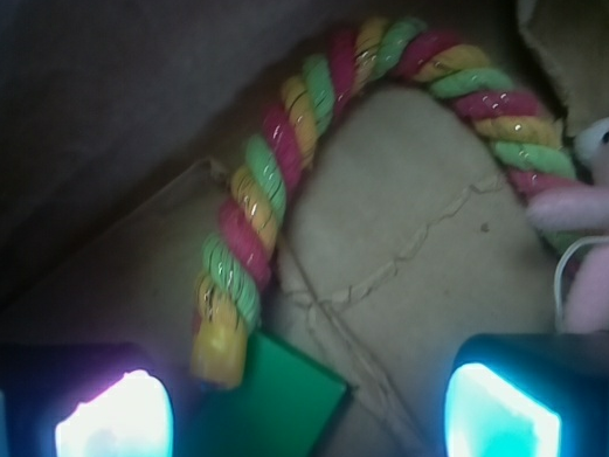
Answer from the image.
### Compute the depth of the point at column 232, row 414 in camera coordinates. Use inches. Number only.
3.6

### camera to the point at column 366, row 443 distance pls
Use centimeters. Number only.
10.4

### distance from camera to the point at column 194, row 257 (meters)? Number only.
0.110

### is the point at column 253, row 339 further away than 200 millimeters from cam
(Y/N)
N

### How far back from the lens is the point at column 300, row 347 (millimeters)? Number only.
109

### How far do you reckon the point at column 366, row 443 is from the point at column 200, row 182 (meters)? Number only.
0.088

